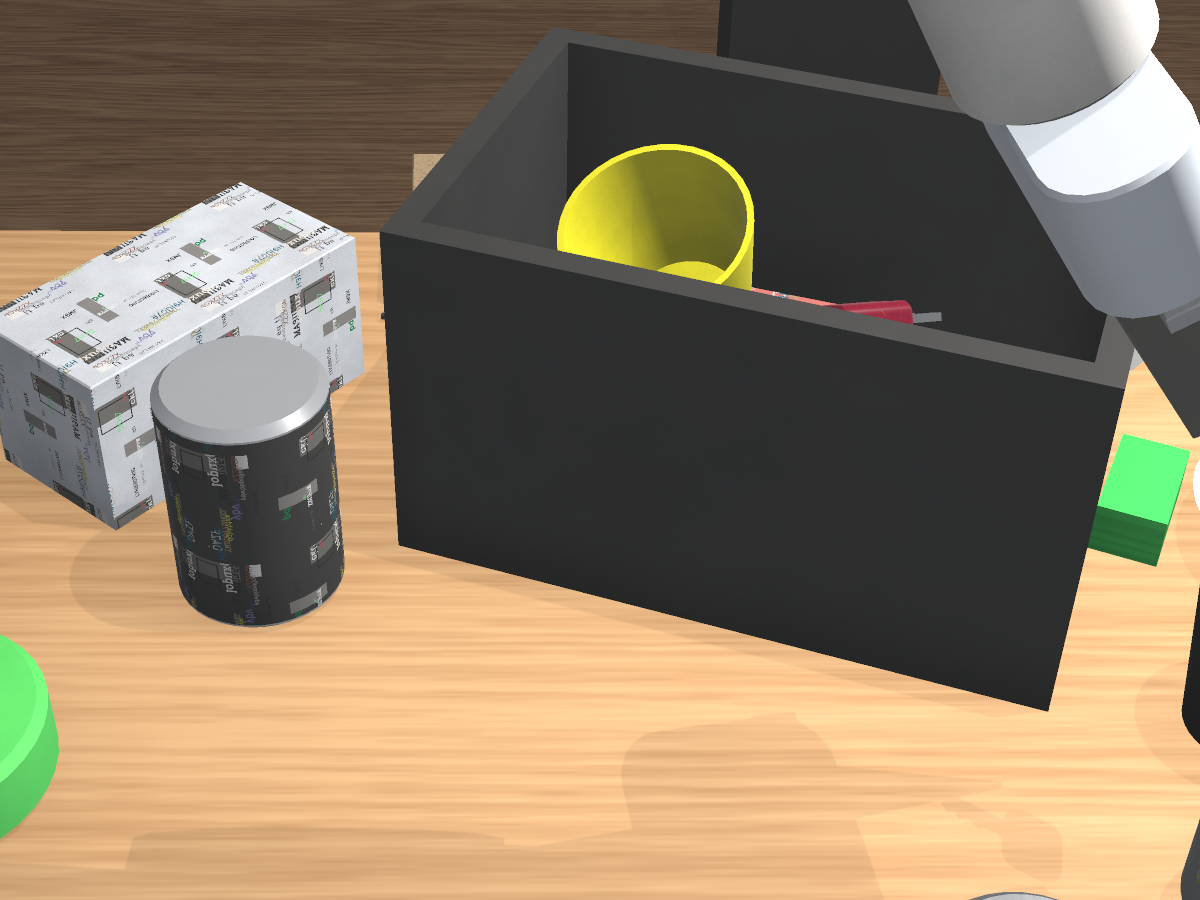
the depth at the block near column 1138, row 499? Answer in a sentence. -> The block near column 1138, row 499 lies at roughly 87.5 cm from the camera.
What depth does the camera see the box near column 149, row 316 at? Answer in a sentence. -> The estimated depth of the box near column 149, row 316 from the camera is 87.5 cm.
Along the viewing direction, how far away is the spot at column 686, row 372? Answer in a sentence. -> The spot at column 686, row 372 has a depth from the camera of 76.3 cm.
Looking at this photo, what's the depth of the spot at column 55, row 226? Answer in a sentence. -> The range from the camera to the spot at column 55, row 226 is 222.9 cm.
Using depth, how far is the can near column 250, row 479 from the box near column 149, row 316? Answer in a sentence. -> The actual distance between the can near column 250, row 479 and the box near column 149, row 316 is close to 13.7 cm.
